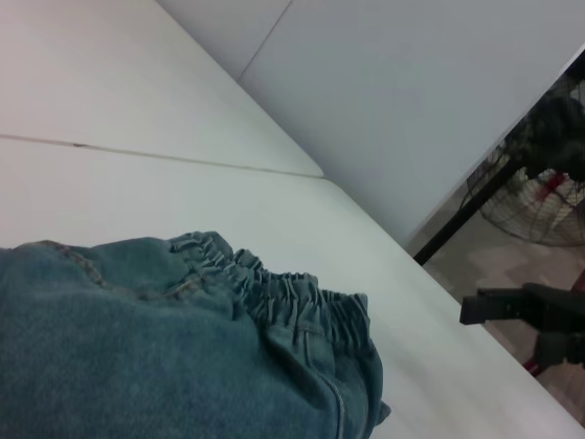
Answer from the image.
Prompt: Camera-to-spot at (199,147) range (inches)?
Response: 26.3 in

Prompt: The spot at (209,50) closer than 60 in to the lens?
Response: yes

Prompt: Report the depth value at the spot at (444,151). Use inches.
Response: 34.8 in

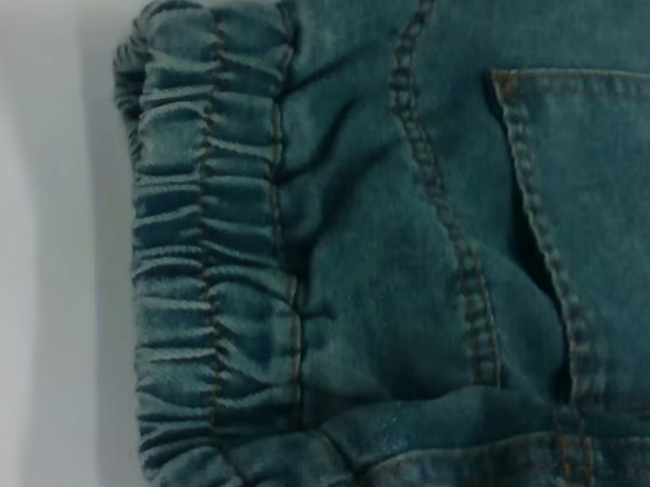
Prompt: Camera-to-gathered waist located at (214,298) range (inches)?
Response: 8.9 in

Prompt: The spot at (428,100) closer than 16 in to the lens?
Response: yes

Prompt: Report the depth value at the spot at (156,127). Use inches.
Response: 9.0 in

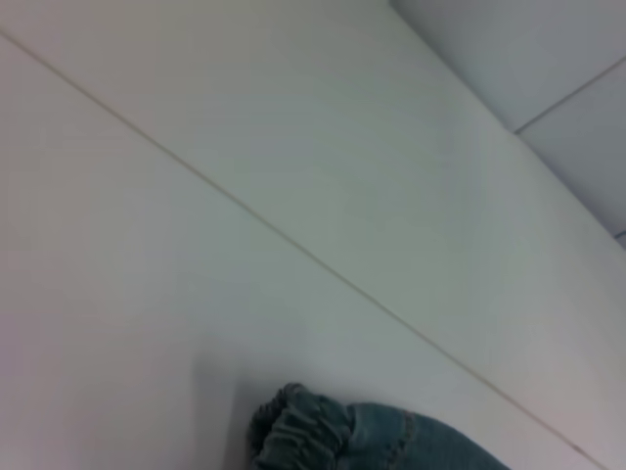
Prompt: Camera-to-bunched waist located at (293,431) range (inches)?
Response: 10.1 in

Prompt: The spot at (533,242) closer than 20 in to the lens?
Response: no

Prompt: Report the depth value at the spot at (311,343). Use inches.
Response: 12.9 in

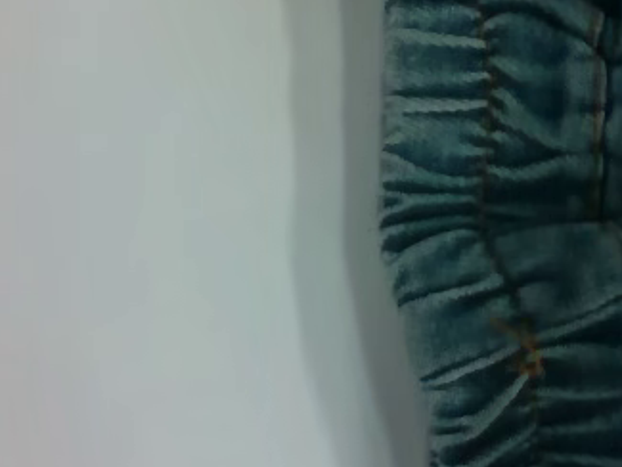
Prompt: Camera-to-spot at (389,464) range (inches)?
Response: 7.9 in

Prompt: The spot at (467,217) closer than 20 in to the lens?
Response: yes

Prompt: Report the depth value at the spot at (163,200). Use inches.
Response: 7.7 in

